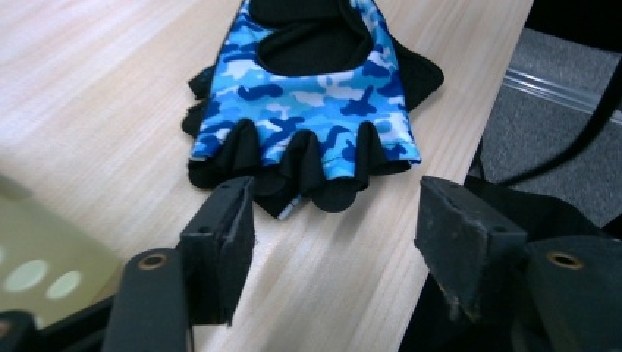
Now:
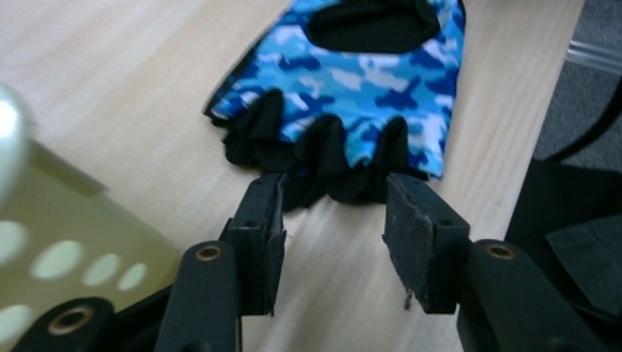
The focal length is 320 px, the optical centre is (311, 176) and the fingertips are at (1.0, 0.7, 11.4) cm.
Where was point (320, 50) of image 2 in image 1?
[280, 77]
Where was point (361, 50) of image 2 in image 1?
[318, 72]
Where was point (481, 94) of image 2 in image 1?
[425, 117]
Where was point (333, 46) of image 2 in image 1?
[290, 72]
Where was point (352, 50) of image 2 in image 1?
[311, 73]
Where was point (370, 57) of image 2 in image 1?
[327, 76]
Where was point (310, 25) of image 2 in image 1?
[260, 56]
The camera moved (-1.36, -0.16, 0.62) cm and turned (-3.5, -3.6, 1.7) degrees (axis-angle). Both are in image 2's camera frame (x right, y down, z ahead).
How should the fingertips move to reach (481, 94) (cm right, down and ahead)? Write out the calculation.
Same point in image 1: (425, 117)
Lens distortion: small
With the camera's turn undone = (425, 117) rotated by (3.5, 3.6, -1.7) degrees = (448, 91)
Disparity in x = 448 - 481 = -33 px
Pixels from centre = 448 - 311 = 137 px
Depth = (focal length * move right - pixels from centre * move ahead) / disparity = (320 * (-1.36) - 137 * 0.62) / (-33) = (-435.2 - 84.94) / (-33) = -520.14 / (-33) = 15.8 cm
Right of the camera = (x - centre x) * depth / focal length = (481 - 311) * 15.8 / 320 = 8.4 cm
Down from the camera = (y - centre y) * depth / focal length = (94 - 176) * 15.8 / 320 = -4.0 cm
From the fingertips = (right, down, depth) - fingertips = (8.4, -4.0, 15.8) - (1.0, 0.7, 11.4) = (7.4, -4.7, 4.4) cm
Would the fingertips close on that exact spot? no
